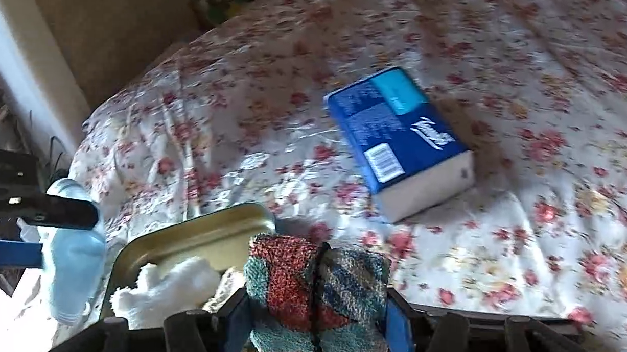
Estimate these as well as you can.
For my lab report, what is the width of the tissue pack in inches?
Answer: 3.6in
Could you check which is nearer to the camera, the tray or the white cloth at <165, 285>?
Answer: the white cloth
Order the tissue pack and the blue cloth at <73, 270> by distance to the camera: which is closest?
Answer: the blue cloth
